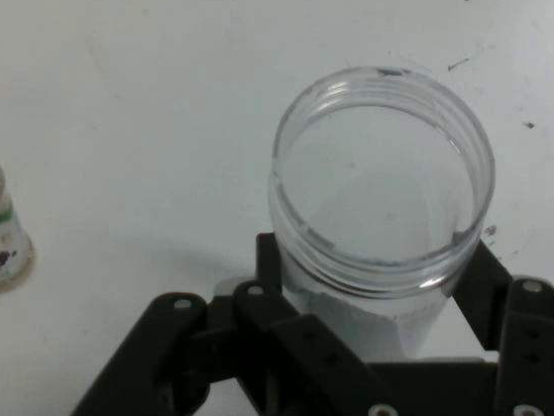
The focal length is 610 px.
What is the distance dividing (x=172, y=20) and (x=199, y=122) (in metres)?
0.10

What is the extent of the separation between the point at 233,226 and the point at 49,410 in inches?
5.30

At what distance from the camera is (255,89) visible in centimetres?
41.6

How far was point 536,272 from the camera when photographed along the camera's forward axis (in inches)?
14.13

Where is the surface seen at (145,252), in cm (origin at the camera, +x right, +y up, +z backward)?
(-7.4, -2.5, -34.5)

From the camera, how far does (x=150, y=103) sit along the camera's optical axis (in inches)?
15.86

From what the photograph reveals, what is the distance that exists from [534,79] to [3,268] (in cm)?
36.9

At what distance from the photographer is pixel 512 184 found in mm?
391

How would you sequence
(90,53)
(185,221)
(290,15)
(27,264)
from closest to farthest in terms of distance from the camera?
(27,264) < (185,221) < (90,53) < (290,15)

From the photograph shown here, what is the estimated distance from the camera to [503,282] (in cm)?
16.1

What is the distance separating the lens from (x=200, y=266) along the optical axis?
0.34m

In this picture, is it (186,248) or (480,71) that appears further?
(480,71)

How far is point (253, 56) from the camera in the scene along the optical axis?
432 mm

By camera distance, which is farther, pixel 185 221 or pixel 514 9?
pixel 514 9

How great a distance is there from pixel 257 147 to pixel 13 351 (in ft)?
0.60

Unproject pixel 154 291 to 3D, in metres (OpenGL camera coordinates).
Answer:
(-0.066, -0.045, -0.333)

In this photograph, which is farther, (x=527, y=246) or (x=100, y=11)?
(x=100, y=11)

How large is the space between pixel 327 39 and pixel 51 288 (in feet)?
0.84

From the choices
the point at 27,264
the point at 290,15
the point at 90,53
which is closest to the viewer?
the point at 27,264

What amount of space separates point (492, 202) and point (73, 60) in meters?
0.29

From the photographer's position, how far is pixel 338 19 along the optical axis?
1.505ft

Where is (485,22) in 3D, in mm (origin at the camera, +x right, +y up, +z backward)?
(160, 142, -470)

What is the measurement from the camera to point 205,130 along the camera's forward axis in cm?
39.4
